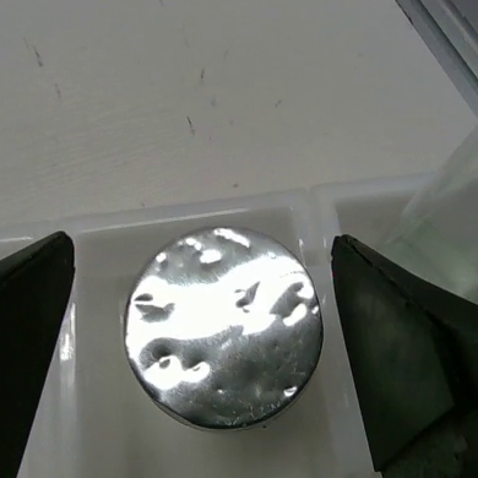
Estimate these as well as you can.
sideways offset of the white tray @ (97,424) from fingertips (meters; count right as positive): -0.05
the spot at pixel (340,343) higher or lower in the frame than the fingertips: lower
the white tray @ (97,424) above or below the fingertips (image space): below
